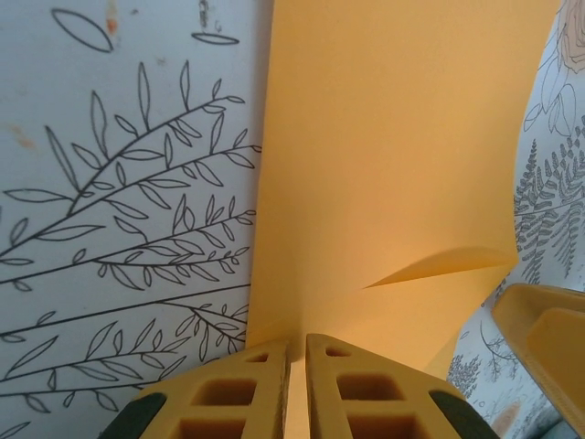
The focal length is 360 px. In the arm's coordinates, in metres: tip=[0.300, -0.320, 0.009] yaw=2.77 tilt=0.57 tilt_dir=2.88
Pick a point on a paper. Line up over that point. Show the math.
Paper: at (397, 101)
Spot straight below the gripper: (294, 352)
Offset right in the picture ≈ 0.029 m
Offset up in the picture ≈ 0.062 m
Picture right, in the arm's axes = (cos(yaw), sin(yaw)) = (cos(2.77), sin(2.77)) = (-0.932, 0.363)
Picture up, in the arm's axes = (-sin(yaw), cos(yaw)) = (-0.363, -0.932)
Move = offset right × picture right + offset up × picture up = 0.029 × (-0.932, 0.363) + 0.062 × (-0.363, -0.932) = (-0.050, -0.047) m
Goal = tip + move = (0.300, -0.320) + (-0.050, -0.047) = (0.250, -0.367) m
Length of the move = √((-0.050)² + (-0.047)²) = 0.069 m
Lined up to begin with (within 0.02 m)? 0.069 ≥ 0.02, so no
